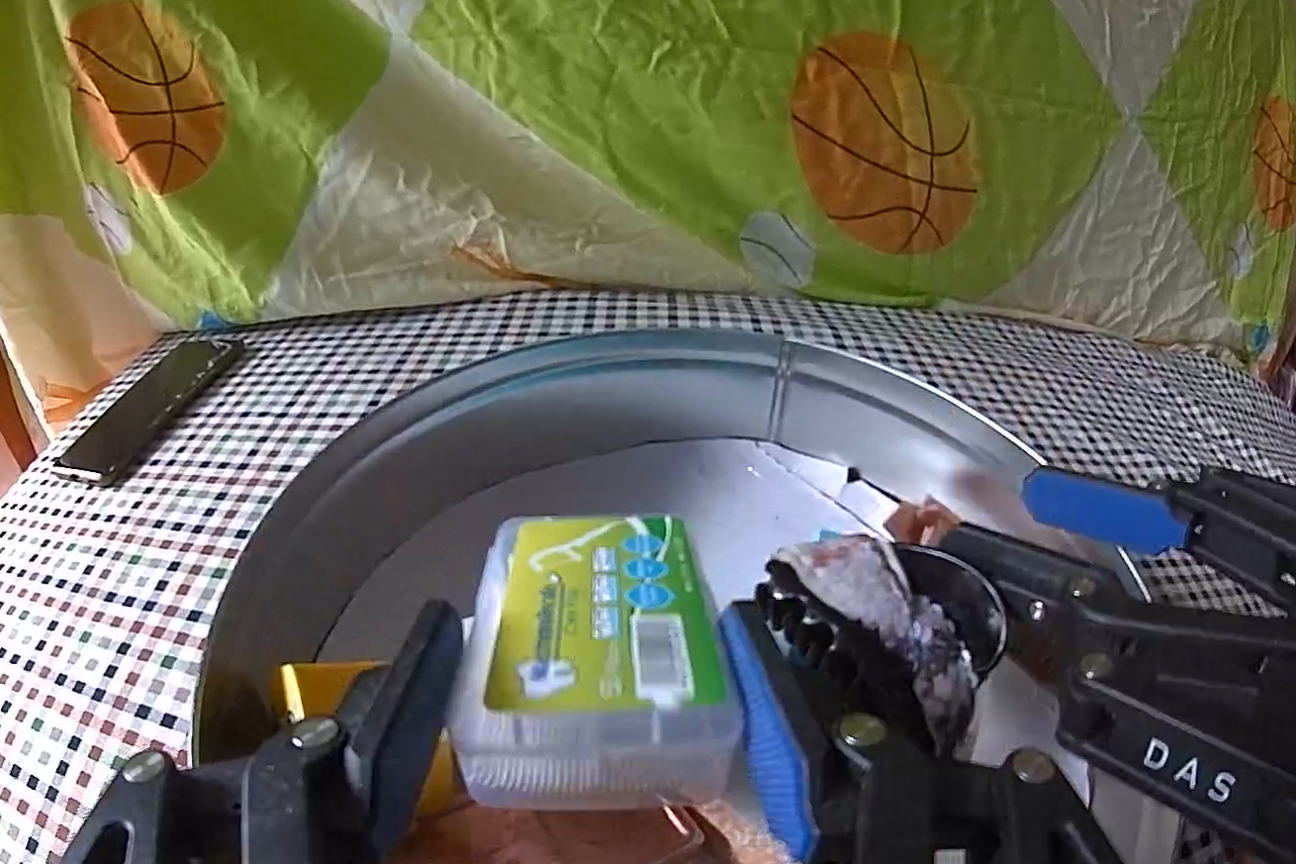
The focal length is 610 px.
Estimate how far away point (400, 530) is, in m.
0.22
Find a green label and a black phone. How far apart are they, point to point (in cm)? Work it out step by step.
Green label: pixel (602, 609), depth ≈ 10.5 cm
Black phone: pixel (113, 443), depth ≈ 29.1 cm
Gap in the image plane ≈ 30.0 cm
Depth gap = 29.1 − 10.5 = 18.6 cm
Total distance = √(gap in the image plane² + depth gap²) = √(30.0² + 18.6²) = 35.3 cm
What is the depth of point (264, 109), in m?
0.31
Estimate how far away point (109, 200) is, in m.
0.32
